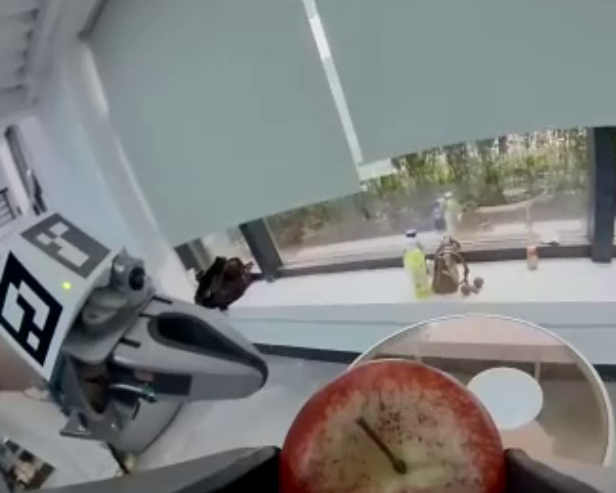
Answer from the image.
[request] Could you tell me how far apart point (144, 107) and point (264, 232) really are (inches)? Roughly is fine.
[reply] roughly 46 inches
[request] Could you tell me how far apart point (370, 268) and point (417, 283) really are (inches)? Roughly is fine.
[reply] roughly 18 inches
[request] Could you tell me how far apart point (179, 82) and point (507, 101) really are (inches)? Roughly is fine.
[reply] roughly 64 inches
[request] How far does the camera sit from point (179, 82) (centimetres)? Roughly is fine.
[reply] 158 centimetres or so.
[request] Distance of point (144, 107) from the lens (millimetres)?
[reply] Around 1845 millimetres.
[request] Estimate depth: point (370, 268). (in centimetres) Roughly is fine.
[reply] I'd estimate 147 centimetres.
